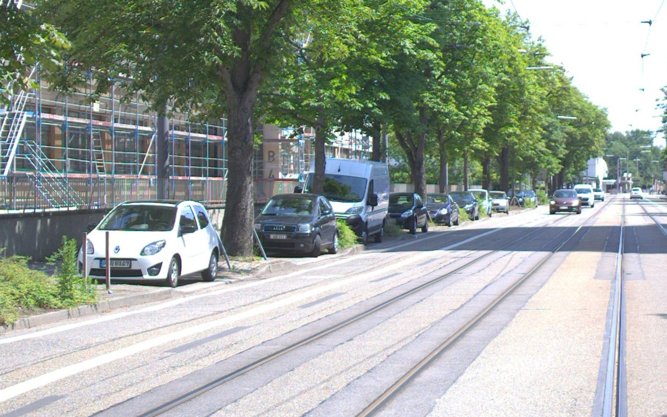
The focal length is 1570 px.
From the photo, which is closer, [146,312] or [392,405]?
[392,405]

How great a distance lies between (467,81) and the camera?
64.9 meters

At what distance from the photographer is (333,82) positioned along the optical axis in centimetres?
4195

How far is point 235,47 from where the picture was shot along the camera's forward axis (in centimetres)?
2863

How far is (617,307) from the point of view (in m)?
20.1

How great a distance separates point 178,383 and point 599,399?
3435mm

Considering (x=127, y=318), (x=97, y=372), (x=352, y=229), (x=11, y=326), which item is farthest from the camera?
(x=352, y=229)

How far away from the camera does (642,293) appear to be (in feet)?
74.9

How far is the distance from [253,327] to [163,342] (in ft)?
6.10

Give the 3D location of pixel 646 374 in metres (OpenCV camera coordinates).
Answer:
(2.55, 1.34, 12.78)

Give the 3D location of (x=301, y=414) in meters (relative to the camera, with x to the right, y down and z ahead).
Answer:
(-0.22, 1.40, 10.75)

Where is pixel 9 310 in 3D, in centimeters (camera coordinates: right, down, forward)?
(-383, 120, 1875)

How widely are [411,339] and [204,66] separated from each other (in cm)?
1533

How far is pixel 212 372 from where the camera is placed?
13362 millimetres

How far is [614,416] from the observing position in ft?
34.2

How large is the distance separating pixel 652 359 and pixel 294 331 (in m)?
4.41

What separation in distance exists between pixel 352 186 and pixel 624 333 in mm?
29874

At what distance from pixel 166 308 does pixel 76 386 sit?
30.3ft

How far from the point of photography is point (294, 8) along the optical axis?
32.3 metres

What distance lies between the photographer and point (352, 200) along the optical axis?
44518 mm

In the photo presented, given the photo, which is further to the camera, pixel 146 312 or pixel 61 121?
pixel 61 121

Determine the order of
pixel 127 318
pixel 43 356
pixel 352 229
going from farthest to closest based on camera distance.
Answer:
pixel 352 229, pixel 127 318, pixel 43 356

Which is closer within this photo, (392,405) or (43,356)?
(392,405)
